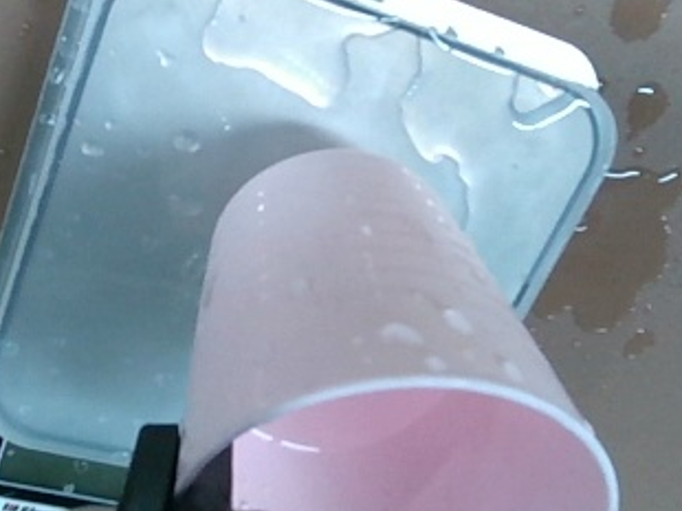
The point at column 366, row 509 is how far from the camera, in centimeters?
The point at column 366, row 509 sits 19.8 cm from the camera.
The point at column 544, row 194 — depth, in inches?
In camera coordinates, the point at column 544, row 194 has a depth of 9.1 in.
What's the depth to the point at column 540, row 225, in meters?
The point at column 540, row 225 appears at a camera distance of 0.235 m.
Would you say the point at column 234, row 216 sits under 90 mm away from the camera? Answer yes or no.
no
